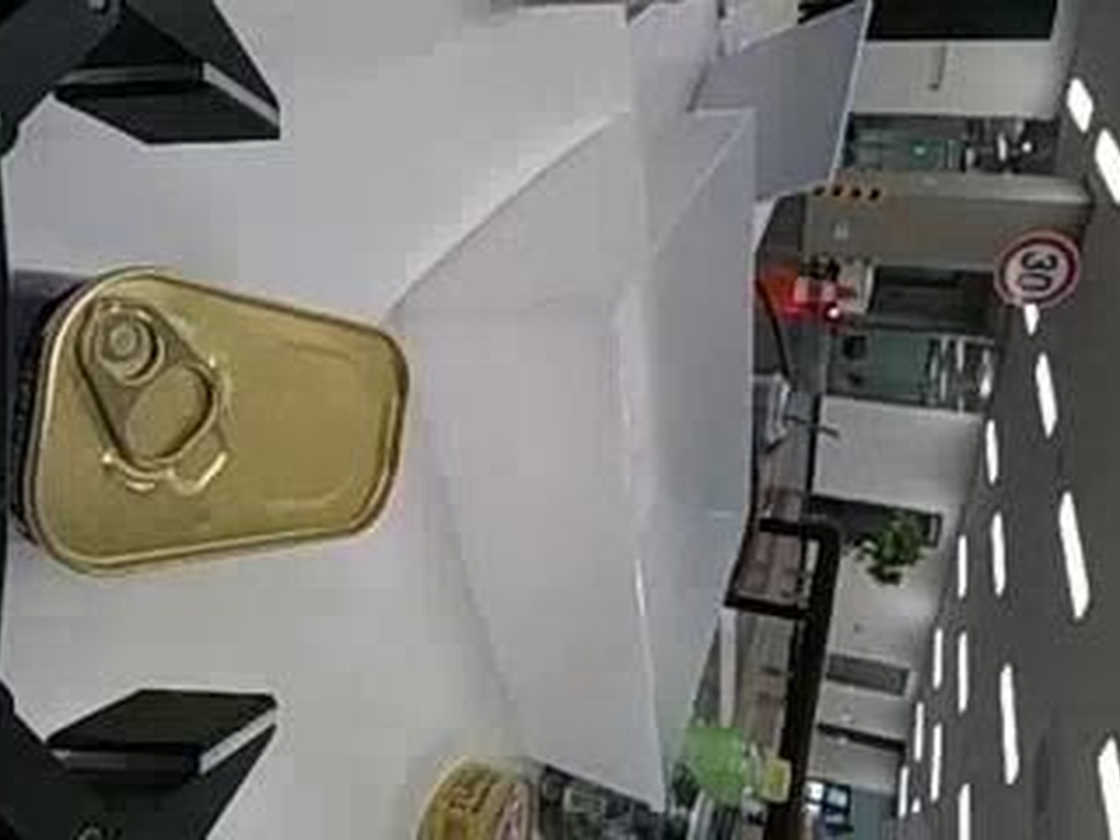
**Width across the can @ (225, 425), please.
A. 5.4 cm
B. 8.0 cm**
A

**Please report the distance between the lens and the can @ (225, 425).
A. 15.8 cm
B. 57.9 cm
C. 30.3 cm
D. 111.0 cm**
A

